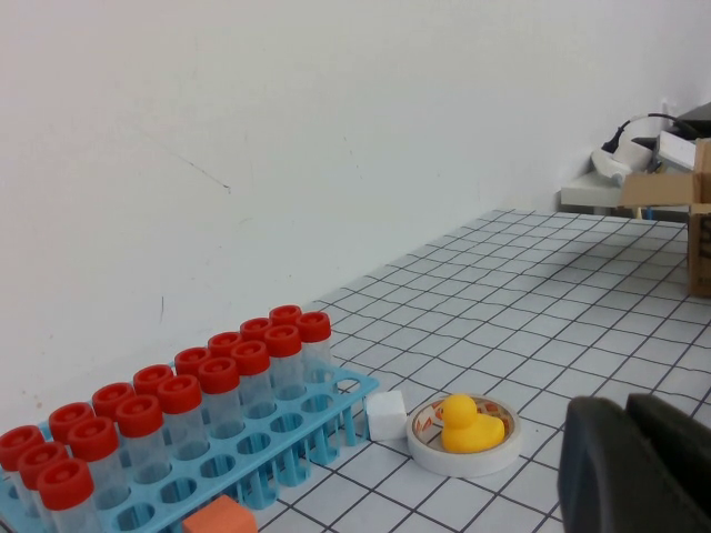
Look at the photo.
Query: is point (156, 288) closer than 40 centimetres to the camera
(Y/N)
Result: N.
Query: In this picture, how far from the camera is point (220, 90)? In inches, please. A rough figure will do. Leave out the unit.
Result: 29
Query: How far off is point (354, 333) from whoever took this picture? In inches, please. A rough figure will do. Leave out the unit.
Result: 32
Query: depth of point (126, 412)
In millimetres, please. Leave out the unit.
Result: 461
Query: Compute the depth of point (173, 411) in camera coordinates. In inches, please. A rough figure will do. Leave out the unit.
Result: 19
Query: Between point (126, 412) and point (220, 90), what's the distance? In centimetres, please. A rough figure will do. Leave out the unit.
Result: 41
